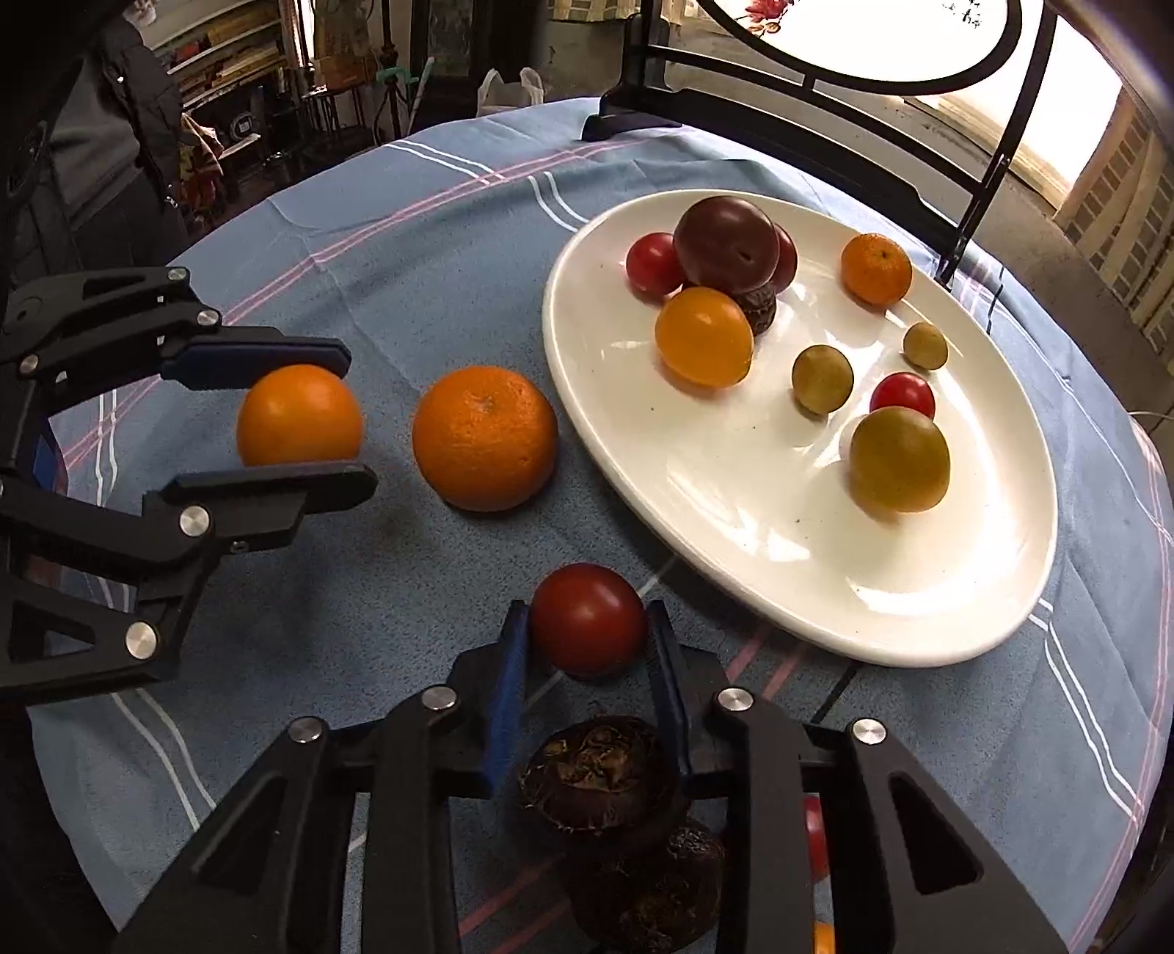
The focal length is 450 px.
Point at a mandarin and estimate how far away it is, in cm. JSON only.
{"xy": [483, 428], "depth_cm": 11.9}
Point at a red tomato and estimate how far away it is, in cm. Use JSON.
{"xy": [902, 389], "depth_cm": 14.6}
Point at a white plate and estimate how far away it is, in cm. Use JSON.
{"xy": [731, 475], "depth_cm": 15.0}
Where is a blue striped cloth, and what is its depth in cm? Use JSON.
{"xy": [422, 249], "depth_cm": 20.1}
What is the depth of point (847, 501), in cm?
14.8
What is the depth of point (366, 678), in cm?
11.5
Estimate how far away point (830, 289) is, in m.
0.214
